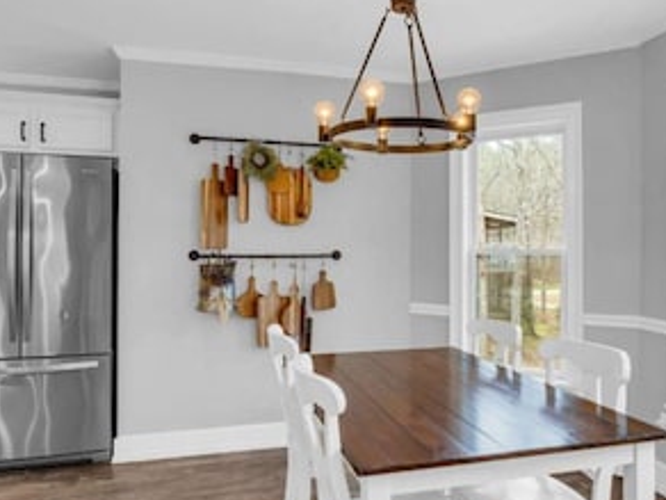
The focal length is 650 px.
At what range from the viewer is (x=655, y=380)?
3379mm

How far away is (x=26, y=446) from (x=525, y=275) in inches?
125

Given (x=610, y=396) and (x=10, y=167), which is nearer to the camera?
(x=610, y=396)

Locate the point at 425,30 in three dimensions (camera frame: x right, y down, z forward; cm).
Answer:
(52, -120, 354)

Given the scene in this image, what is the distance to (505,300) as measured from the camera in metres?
4.14

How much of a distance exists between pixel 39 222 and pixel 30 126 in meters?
0.67

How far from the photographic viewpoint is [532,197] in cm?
403

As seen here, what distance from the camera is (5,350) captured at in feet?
12.9

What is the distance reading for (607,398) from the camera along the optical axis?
224cm

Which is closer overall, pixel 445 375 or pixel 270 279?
pixel 445 375

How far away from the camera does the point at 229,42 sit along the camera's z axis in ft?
12.8

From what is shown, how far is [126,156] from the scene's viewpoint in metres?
4.05

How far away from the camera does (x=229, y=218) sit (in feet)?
13.7

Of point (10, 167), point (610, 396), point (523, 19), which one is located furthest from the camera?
point (10, 167)

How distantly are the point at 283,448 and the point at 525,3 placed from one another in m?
3.01

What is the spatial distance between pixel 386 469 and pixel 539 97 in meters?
3.03

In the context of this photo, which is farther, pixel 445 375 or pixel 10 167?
pixel 10 167

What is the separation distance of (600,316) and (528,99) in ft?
4.65

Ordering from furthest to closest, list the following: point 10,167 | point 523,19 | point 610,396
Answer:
1. point 10,167
2. point 523,19
3. point 610,396

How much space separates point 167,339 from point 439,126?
2563mm

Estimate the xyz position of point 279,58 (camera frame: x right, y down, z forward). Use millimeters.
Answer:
(-316, -1208, 4150)

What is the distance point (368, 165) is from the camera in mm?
4452

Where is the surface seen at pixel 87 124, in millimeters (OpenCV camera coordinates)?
(-1529, -795, 4283)
